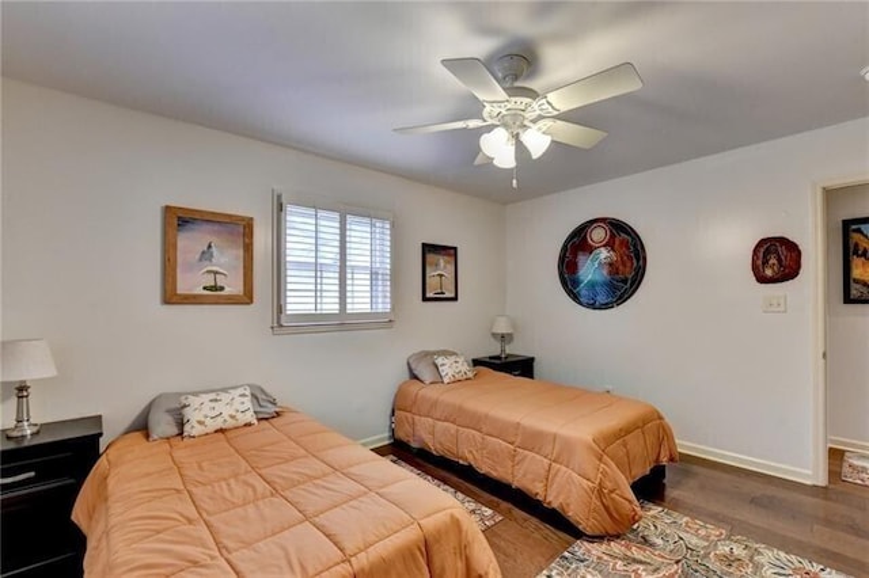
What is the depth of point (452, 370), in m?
3.812
